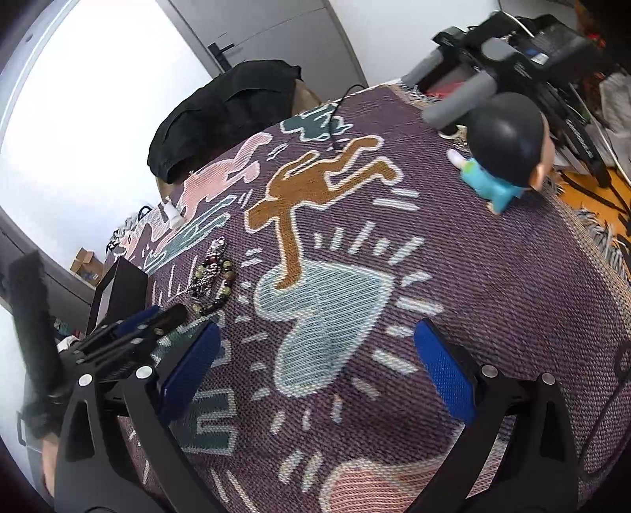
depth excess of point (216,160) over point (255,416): 27.1 centimetres.
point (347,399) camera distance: 12.7 centimetres.
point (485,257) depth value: 13.7 centimetres.
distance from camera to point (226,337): 19.4 centimetres.
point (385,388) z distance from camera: 12.1 centimetres.
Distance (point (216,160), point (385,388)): 45.1 centimetres.
